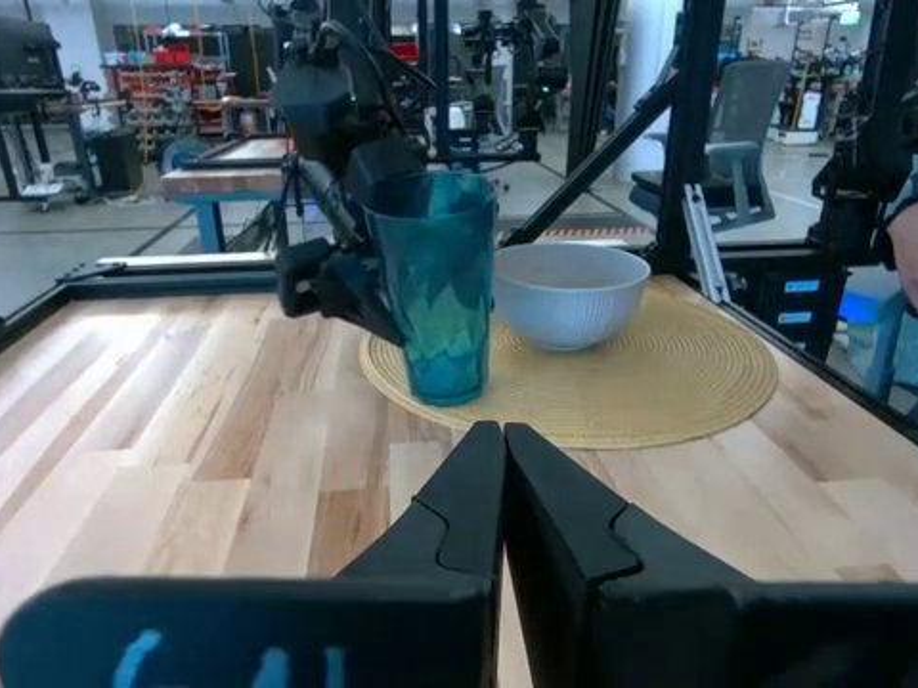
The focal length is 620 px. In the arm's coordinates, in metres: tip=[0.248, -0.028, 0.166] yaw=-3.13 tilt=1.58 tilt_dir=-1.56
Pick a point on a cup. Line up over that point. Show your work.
Cup: at (446, 327)
Spot straight below the gripper: below the image
Offset right in the image ≈ -0.018 m
Offset up in the image ≈ 0.314 m
Image right, in the arm's axes = (cos(yaw), sin(yaw)) = (cos(-3.13), sin(-3.13)) = (-1.000, -0.012)
Image up, in the arm's axes = (-sin(yaw), cos(yaw)) = (0.012, -1.000)
Move = offset right × image right + offset up × image up = -0.018 × (-1.000, -0.012) + 0.314 × (0.012, -1.000) = (0.022, -0.314) m
Target = tip + move = (0.248, -0.028) + (0.022, -0.314) = (0.270, -0.342) m
Length of the move = √(0.022² + (-0.314)²) = 0.315 m
Lined up before the move (within 0.02 m)? 0.315 ≥ 0.02, so no
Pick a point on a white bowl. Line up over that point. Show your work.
White bowl: at (549, 306)
Spot straight below the gripper: below the image
Offset right in the image ≈ 0.068 m
Offset up in the image ≈ 0.414 m
Image right, in the arm's axes = (cos(yaw), sin(yaw)) = (cos(-3.13), sin(-3.13)) = (-1.000, -0.012)
Image up, in the arm's axes = (-sin(yaw), cos(yaw)) = (0.012, -1.000)
Move = offset right × image right + offset up × image up = 0.068 × (-1.000, -0.012) + 0.414 × (0.012, -1.000) = (-0.063, -0.415) m
Target = tip + move = (0.248, -0.028) + (-0.063, -0.415) = (0.185, -0.443) m
Length of the move = √((-0.063)² + (-0.415)²) = 0.420 m
Lined up before the move (within 0.02 m)? 0.420 ≥ 0.02, so no
